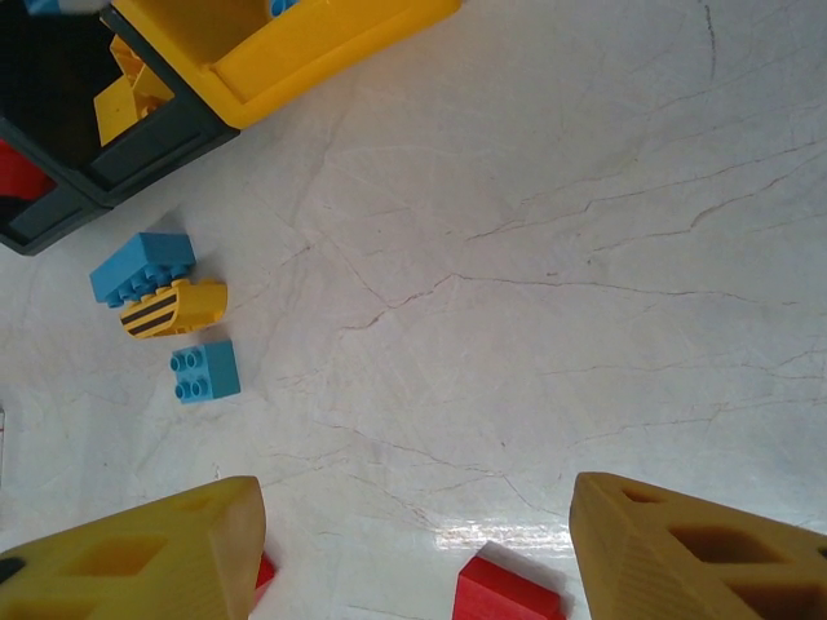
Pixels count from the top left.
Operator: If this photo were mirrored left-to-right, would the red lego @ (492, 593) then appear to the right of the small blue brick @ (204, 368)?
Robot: No
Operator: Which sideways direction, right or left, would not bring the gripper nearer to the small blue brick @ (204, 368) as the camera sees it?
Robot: Right
